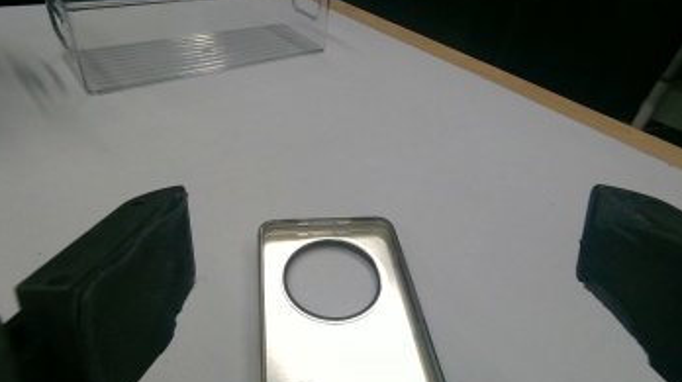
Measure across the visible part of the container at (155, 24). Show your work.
Actual size ≈ 25.5 cm
Edges: (55, 32), (325, 23)
Size in pixels = √((325 - 55)² + (32 - 23)²) = 270 px
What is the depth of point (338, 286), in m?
0.231
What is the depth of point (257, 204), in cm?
27.4
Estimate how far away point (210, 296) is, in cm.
21.6
